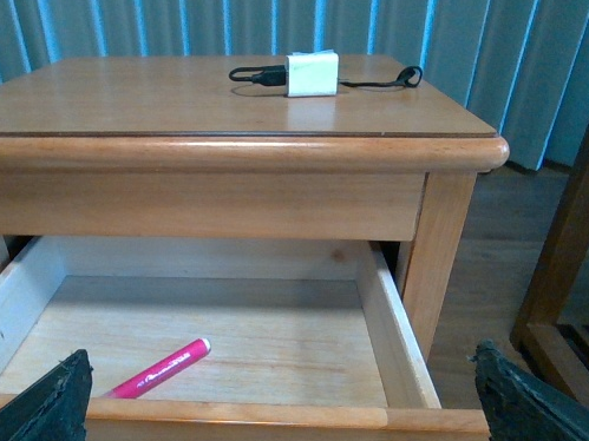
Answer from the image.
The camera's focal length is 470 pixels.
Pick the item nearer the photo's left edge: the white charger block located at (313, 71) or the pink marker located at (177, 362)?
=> the pink marker
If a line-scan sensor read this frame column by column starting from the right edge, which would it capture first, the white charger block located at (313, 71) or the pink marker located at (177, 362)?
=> the white charger block
